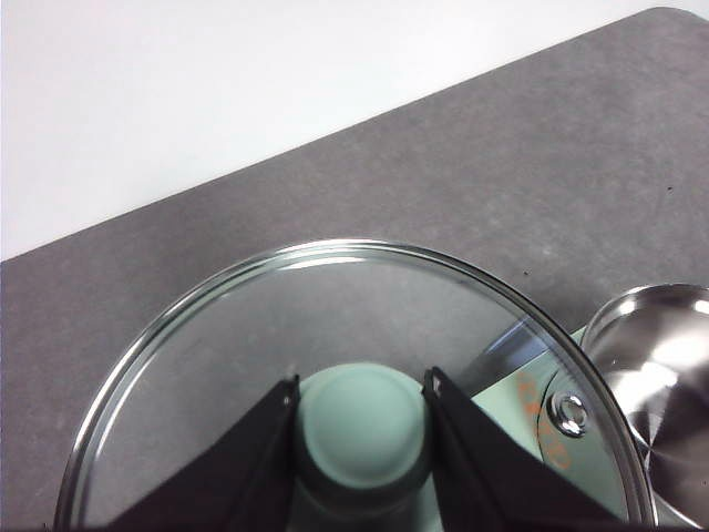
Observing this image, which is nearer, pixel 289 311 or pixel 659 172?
pixel 289 311

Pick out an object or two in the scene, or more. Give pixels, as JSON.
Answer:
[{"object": "clear glass lid", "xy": [223, 345]}]

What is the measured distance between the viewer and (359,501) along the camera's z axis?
0.098 m

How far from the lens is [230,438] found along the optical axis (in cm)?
8.9

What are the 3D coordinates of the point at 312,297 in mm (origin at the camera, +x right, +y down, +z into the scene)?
(-17, 10, 168)

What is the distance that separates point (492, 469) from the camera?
7.8 cm

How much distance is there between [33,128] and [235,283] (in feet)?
1.263

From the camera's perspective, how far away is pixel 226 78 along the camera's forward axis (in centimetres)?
50.3

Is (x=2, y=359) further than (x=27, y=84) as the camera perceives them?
Yes

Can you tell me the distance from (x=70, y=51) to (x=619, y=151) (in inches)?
22.97

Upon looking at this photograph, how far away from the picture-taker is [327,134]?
637 mm

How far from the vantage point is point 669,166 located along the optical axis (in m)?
0.595

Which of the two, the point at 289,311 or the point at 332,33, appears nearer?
the point at 289,311

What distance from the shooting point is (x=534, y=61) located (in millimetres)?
723

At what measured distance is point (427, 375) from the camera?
11.7cm

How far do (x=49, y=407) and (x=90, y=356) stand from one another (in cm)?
5.1

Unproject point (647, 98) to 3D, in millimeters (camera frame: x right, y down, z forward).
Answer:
(379, -225, 674)

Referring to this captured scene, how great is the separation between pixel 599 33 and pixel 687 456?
0.662m
